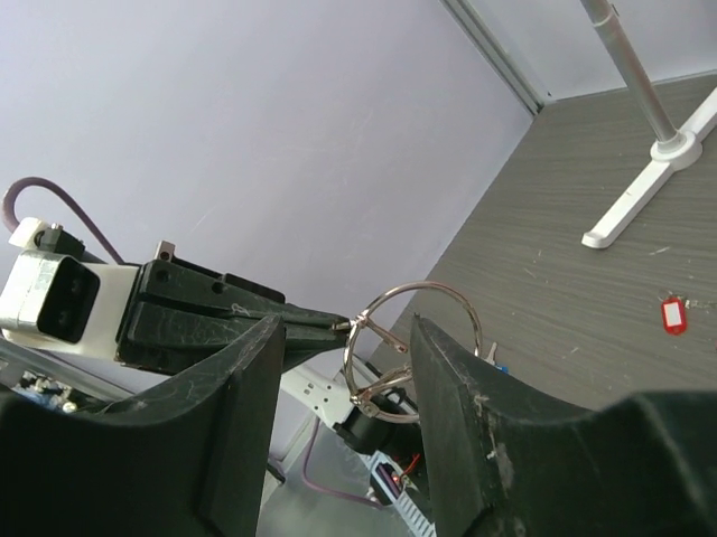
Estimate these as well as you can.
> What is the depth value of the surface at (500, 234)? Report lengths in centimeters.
85.0 centimeters
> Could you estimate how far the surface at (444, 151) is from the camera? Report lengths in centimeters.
97.1 centimeters
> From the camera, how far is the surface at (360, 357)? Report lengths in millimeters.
986 millimeters
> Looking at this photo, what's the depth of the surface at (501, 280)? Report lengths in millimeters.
776 millimeters
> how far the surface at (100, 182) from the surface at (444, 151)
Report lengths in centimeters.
68.1 centimeters
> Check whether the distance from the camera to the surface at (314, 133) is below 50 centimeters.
no
